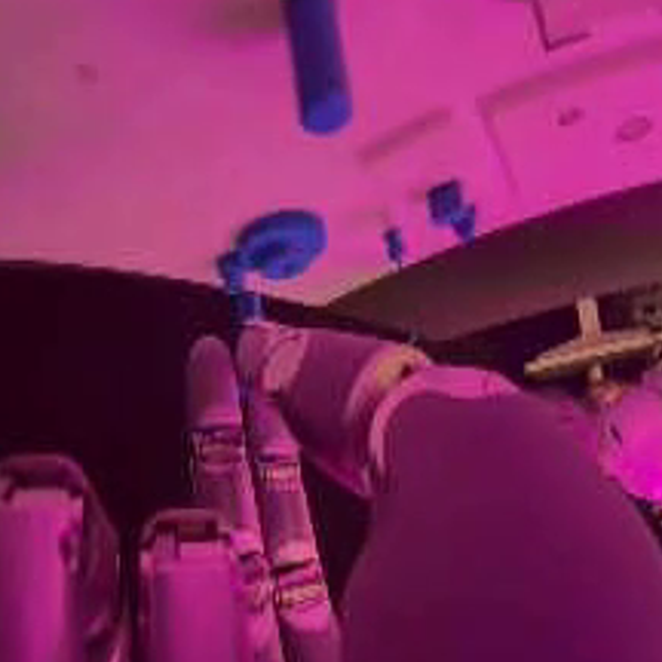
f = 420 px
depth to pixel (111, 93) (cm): 14
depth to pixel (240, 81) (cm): 16
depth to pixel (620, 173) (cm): 26
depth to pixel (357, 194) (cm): 27
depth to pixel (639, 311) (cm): 134
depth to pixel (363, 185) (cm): 26
